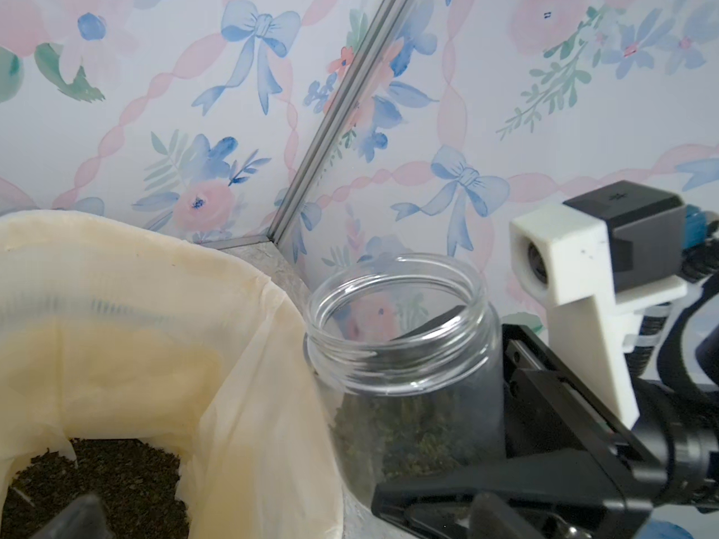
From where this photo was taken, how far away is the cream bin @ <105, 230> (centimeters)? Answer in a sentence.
The cream bin @ <105, 230> has a depth from the camera of 25 centimeters.
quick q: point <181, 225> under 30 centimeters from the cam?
No.
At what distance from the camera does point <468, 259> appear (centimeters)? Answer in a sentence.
Along the camera's viewing axis, point <468, 259> is 71 centimeters out.
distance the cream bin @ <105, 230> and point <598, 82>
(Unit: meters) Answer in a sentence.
In the real scene, the cream bin @ <105, 230> and point <598, 82> are separated by 0.64 meters, point to point.
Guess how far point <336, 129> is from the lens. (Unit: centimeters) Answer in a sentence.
Relative to the camera, point <336, 129> sits at a depth of 80 centimeters.
